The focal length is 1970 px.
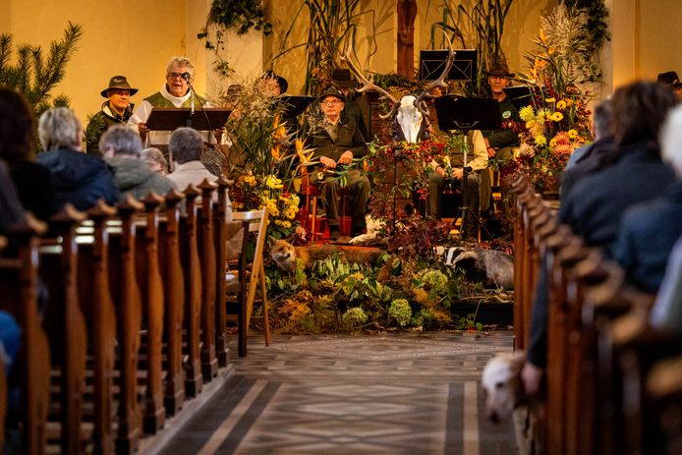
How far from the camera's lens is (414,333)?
12492mm

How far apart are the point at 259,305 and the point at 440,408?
4.49 meters

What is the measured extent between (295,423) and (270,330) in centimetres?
448

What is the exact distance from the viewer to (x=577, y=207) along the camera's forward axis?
5.96 m

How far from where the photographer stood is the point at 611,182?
5791mm

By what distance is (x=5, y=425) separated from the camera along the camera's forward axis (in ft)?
19.1

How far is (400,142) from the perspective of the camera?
14.9 meters

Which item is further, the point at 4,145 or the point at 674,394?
the point at 4,145

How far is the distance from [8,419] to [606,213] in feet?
6.14

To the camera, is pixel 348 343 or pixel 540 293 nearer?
pixel 540 293

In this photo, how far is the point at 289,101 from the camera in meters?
16.0

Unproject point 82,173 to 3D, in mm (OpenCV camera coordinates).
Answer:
(-1045, -218, 7927)

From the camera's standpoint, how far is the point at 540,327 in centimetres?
586

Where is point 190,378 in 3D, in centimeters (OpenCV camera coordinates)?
(-66, 66, 857)

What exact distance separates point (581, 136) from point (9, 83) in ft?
16.3

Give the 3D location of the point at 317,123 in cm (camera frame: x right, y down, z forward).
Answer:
(-20, -90, 1700)

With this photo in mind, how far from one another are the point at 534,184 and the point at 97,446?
26.7 ft

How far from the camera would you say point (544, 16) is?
67.8 feet

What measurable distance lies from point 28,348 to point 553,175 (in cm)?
908

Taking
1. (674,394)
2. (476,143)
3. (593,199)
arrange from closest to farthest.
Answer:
(674,394), (593,199), (476,143)

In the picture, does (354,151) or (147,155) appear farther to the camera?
(354,151)

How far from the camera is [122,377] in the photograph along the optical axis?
678cm

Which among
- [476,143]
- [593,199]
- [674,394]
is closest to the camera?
[674,394]
